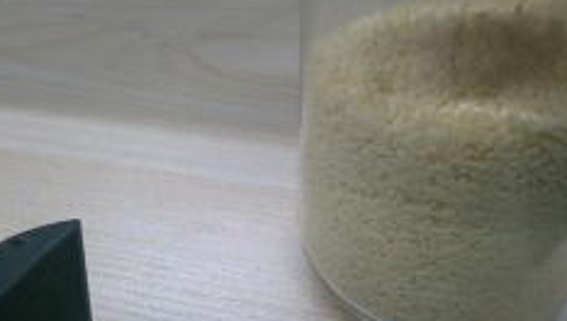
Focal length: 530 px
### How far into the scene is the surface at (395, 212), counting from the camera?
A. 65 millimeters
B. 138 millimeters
A

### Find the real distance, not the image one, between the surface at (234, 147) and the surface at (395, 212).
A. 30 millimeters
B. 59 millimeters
B

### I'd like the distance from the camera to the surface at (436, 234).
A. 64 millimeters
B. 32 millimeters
A

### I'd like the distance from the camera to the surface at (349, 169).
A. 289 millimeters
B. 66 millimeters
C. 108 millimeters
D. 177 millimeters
B

